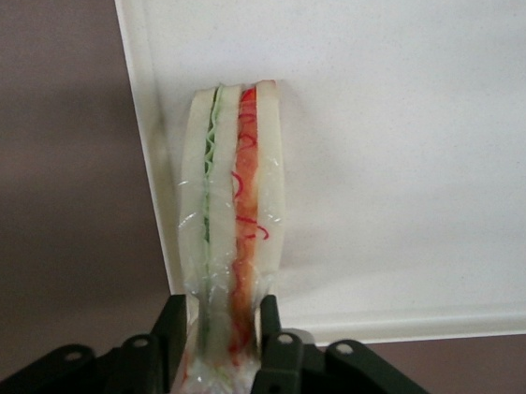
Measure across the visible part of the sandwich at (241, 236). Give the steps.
Actual span ≈ 4.9 cm
Endpoints: (178, 236), (283, 237)
Span in the image = √((283 − 178)² + (237 − 236)²) = 105 px
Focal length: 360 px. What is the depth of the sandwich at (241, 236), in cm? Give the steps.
Distance from the camera = focal length × actual span ÷ span in the image = 360 × 4.9 ÷ 105 = 16.8 cm
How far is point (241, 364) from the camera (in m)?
0.147
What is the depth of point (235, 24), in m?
0.197
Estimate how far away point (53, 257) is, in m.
0.249
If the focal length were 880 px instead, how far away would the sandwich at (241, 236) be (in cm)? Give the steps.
Distance from the camera = focal length × actual span ÷ span in the image = 880 × 4.9 ÷ 105 = 41.1 cm
